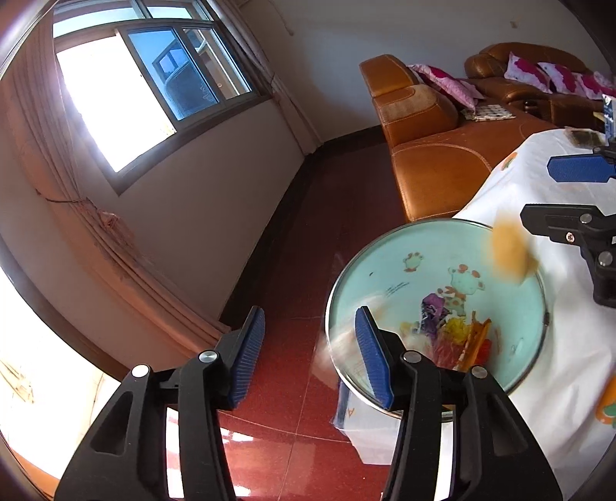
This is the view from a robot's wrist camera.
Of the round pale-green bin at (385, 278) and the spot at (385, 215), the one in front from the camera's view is the round pale-green bin at (385, 278).
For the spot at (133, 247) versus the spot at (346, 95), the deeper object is the spot at (346, 95).
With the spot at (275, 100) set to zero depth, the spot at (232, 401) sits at -1936 mm.
